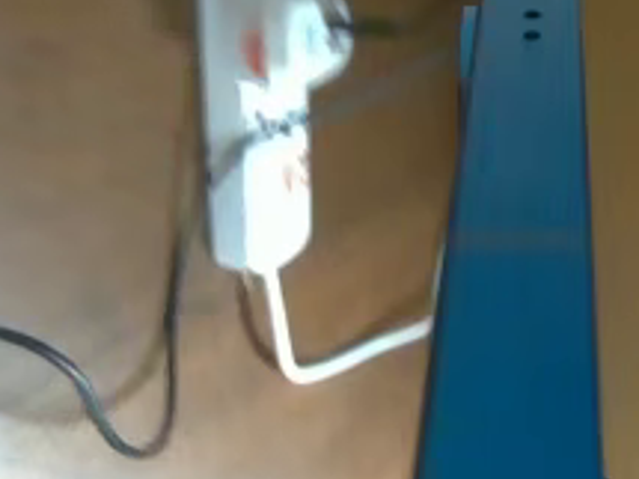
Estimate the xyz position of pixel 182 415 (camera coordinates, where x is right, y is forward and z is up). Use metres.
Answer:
(-0.067, 0.542, -0.091)

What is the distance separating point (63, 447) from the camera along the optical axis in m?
0.474

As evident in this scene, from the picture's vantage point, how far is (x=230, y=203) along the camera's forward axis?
1.709 ft

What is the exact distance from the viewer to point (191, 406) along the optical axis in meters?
0.545

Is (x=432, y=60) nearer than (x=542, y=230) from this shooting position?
No

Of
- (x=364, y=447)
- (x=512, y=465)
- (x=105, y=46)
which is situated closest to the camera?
(x=512, y=465)

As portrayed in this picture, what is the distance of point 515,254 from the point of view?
0.092 metres

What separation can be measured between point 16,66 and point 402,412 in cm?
45.1

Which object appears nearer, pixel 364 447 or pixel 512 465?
pixel 512 465

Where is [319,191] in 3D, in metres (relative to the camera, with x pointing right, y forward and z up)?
(0.003, 0.621, 0.030)

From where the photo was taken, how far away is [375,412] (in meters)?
0.732

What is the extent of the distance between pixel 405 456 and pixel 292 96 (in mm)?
370

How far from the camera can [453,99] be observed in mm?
769

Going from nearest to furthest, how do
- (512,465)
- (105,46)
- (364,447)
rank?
(512,465), (105,46), (364,447)

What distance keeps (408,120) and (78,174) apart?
1.023 feet

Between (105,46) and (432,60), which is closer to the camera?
(105,46)

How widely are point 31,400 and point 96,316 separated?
46 millimetres

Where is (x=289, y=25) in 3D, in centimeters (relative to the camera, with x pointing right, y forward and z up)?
(-1.2, 46.5, 10.1)

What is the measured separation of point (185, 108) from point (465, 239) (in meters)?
0.422

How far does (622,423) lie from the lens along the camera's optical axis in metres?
0.884

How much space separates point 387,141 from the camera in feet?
2.254

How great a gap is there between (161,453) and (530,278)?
466 mm

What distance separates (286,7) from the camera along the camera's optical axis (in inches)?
18.32
